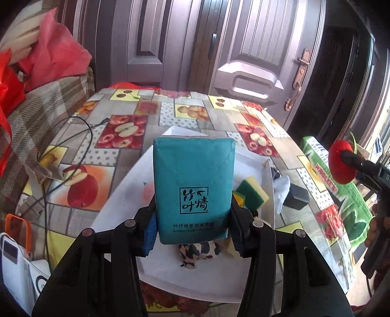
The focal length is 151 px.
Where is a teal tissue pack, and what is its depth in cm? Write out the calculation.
Location: (192, 185)
Opposite edges: (155, 190), (232, 190)
Size in pixels = 232 - 155 = 77 px
True size ≈ 4.8 cm
Distance from the camera = focal length * true size / size in pixels = 151 * 4.8 / 77 = 9.4 cm
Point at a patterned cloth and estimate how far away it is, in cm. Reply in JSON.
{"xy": [200, 251], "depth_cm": 17.0}
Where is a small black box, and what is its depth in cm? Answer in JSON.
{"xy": [296, 196], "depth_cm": 26.7}
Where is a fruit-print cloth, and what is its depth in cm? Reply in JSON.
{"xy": [136, 116], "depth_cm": 42.8}
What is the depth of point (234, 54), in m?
0.718
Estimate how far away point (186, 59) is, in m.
0.699
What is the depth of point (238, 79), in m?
0.828
